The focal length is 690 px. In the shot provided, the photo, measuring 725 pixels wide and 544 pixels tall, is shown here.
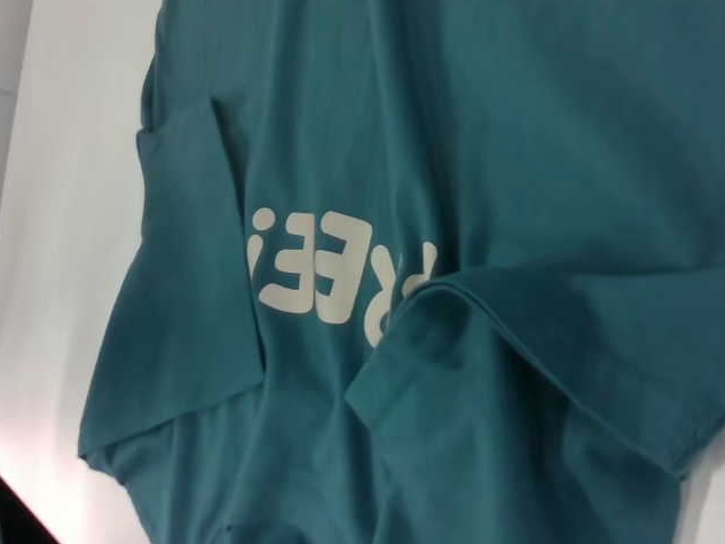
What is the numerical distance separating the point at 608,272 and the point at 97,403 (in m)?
0.37

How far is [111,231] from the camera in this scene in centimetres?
56.9

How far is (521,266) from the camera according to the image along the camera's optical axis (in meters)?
0.26

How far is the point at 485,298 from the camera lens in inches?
9.97

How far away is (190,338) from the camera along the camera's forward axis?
439 millimetres

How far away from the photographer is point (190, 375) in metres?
0.44

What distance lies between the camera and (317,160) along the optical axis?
14.72 inches

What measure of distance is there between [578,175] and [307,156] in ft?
0.56

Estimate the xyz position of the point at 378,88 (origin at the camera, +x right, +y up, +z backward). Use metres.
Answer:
(0.008, 0.091, -0.344)

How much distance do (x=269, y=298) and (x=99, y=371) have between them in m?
0.17

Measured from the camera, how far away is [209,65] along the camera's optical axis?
47.0 centimetres

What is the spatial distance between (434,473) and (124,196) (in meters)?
0.39

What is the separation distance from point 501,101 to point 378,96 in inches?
2.94

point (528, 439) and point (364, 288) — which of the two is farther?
point (364, 288)

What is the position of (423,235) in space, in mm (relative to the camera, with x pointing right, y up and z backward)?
(26, 16, -297)

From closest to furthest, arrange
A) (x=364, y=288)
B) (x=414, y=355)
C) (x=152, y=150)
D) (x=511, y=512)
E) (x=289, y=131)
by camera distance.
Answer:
(x=511, y=512) → (x=414, y=355) → (x=364, y=288) → (x=289, y=131) → (x=152, y=150)

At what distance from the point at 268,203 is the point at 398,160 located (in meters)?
0.11

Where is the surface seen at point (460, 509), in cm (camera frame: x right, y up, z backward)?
(3.6, -8.8, -25.7)

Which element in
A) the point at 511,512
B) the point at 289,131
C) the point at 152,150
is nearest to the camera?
the point at 511,512

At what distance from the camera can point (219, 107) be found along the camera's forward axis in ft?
1.49

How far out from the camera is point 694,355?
221 mm

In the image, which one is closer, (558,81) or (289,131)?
(558,81)
